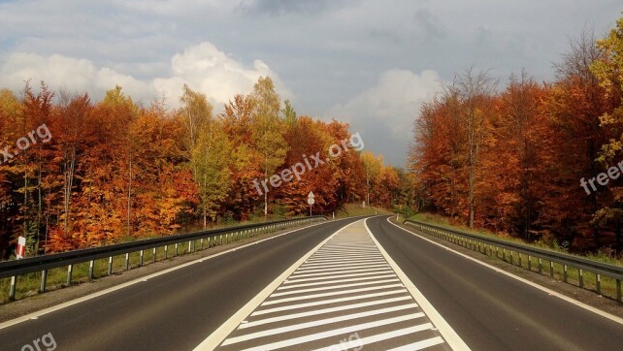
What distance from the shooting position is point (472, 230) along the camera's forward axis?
35.7m

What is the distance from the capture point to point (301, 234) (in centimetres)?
3553

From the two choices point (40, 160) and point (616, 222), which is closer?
point (616, 222)

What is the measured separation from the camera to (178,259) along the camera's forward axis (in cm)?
1779

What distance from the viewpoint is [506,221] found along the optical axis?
132 ft

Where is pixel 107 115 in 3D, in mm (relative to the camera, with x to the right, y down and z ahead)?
(-20206, -5870, 45499)

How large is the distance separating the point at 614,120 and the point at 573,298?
52.7 ft

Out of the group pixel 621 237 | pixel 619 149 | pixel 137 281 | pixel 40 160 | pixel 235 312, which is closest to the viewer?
pixel 235 312

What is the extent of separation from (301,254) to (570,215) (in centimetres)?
1927

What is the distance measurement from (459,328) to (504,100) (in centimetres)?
4357

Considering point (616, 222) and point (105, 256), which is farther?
point (616, 222)

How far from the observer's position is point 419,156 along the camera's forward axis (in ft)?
187

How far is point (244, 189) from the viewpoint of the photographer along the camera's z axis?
55.9 metres

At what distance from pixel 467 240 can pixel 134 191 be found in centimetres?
2733

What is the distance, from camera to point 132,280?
1233cm

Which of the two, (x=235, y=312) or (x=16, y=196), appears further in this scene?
(x=16, y=196)

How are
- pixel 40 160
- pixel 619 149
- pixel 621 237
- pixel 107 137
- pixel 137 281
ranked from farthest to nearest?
pixel 107 137, pixel 40 160, pixel 621 237, pixel 619 149, pixel 137 281

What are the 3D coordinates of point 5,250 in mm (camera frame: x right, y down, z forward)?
(-24939, 6182, 37430)

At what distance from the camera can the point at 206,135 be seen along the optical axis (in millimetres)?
47080

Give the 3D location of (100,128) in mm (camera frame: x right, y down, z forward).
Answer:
(-19847, -4390, 43236)

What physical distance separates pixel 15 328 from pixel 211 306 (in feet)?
10.2

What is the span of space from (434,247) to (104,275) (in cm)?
1641

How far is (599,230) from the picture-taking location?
26910 millimetres
